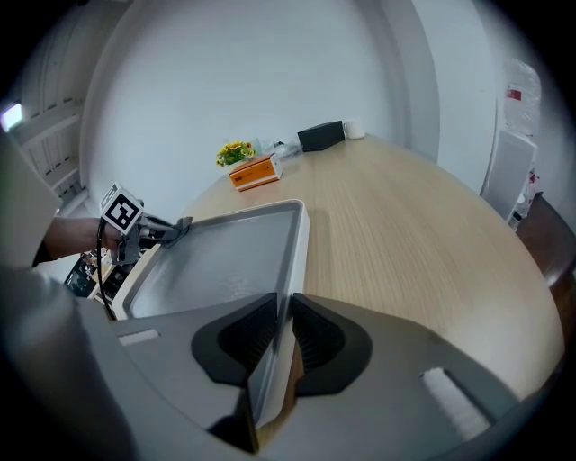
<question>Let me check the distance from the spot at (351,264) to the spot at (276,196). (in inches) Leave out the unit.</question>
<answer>9.5</answer>
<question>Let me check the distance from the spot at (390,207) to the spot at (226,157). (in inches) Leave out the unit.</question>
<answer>26.3</answer>
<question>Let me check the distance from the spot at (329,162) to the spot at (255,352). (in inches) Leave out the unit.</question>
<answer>18.1</answer>
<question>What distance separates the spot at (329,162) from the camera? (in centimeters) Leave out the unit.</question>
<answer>39.3</answer>
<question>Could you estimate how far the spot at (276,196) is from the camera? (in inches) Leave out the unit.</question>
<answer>12.9</answer>
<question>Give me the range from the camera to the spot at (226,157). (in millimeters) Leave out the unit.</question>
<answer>568</answer>
